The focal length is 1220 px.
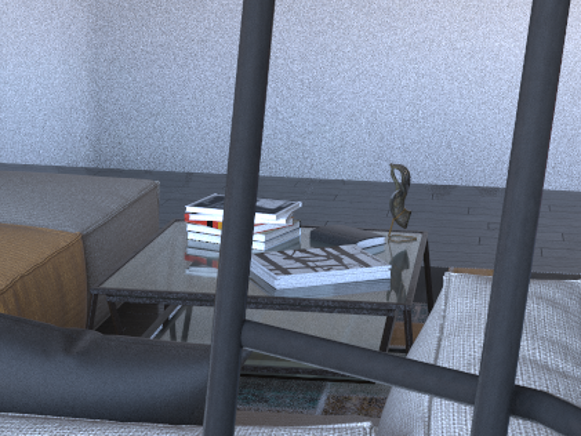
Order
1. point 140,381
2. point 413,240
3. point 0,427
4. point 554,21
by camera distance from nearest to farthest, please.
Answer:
point 554,21, point 0,427, point 140,381, point 413,240

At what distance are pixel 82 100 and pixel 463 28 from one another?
2059 millimetres

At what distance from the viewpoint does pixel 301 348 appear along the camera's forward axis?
452mm

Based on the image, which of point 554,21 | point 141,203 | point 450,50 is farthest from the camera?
point 450,50

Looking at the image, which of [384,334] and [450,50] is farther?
[450,50]

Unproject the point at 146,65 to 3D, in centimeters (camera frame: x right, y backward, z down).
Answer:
(-75, -656, -81)

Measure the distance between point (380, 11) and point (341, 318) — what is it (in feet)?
10.4

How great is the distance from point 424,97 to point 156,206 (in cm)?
223

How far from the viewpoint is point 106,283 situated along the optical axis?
119 inches

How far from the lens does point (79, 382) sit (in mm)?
1627

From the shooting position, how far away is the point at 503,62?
6248mm

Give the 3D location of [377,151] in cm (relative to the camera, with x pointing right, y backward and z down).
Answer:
(46, -646, -35)

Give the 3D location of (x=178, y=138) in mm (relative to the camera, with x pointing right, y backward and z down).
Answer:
(-588, -6616, -425)

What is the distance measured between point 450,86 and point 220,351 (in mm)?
5959

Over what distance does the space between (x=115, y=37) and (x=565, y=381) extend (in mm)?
5197

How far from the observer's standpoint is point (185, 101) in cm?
657

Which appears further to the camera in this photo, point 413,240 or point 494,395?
point 413,240

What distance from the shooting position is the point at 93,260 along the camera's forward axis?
12.7ft

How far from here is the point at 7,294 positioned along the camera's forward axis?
316 cm

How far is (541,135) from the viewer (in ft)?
1.22

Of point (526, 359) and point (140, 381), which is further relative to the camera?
point (526, 359)

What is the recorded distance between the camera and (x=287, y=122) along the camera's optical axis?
650cm

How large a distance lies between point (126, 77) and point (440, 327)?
15.9 feet
